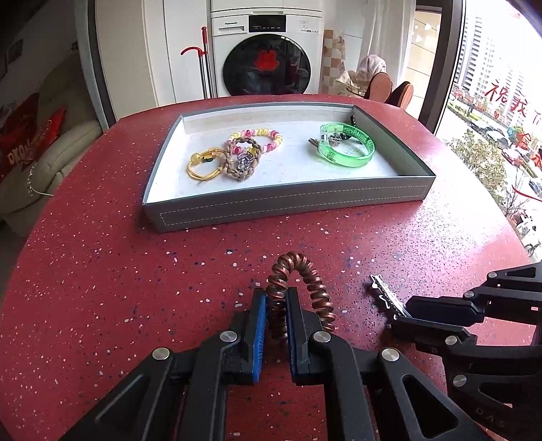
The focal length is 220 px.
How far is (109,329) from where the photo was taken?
0.119 m

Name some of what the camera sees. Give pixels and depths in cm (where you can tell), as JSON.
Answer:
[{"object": "clip", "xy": [385, 297], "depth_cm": 13.5}, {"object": "gold bangle", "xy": [203, 168]}, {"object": "copper-coloured spiral hair tie", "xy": [306, 278]}, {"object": "clear green bangle", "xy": [349, 147]}, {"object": "braided rope bracelet", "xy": [242, 161]}, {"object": "pink-and-yellow beaded bracelet", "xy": [263, 136]}]

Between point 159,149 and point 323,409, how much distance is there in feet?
1.177

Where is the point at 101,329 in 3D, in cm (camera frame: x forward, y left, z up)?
(11.8, 13.4, -8.2)

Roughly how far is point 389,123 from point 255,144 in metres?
0.309

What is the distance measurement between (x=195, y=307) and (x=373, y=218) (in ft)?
0.562

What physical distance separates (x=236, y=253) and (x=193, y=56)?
129.6 centimetres

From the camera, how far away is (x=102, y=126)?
850 mm

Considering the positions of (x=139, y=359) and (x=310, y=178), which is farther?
(x=310, y=178)

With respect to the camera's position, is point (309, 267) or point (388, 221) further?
point (388, 221)

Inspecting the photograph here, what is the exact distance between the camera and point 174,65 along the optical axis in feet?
3.106

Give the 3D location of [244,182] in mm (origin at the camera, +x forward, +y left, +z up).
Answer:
(220, 26, 38)

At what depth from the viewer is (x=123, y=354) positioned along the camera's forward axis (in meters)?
0.108

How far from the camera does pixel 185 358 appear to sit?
0.066 m

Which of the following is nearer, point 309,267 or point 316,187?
point 309,267

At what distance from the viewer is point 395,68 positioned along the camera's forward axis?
0.815 metres

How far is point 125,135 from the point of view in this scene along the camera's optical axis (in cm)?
35.9

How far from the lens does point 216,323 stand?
0.426 ft
